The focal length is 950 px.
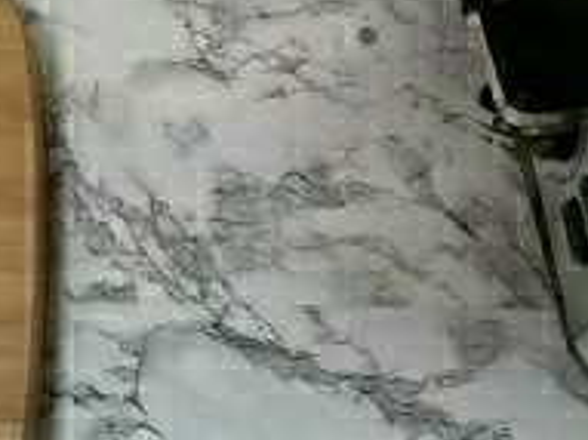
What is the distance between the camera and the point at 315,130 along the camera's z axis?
279mm

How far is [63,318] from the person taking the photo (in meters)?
0.256

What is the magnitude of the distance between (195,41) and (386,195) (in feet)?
0.244

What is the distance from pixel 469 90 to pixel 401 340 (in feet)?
0.265

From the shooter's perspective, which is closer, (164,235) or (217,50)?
(164,235)

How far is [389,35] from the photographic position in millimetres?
291

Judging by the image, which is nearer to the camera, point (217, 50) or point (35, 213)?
point (35, 213)

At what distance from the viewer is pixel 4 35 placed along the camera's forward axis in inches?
10.30

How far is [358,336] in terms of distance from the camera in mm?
259

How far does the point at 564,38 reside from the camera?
0.184 metres

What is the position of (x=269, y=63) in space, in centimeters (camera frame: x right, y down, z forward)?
(-0.7, -4.7, 28.6)

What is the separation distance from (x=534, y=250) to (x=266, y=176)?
8.0 cm

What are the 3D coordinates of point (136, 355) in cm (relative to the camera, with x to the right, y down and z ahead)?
(-4.1, 3.5, 25.4)

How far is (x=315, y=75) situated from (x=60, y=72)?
0.245ft

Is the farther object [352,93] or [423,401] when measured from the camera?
[352,93]

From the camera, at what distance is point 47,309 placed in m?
0.257

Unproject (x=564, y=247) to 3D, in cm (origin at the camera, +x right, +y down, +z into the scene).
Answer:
(6.7, 0.7, 23.1)

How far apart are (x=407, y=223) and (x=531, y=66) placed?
3.61 inches

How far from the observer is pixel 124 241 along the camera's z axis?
264mm

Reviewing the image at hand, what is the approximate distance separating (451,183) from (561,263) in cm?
5.2

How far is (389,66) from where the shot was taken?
0.287 meters
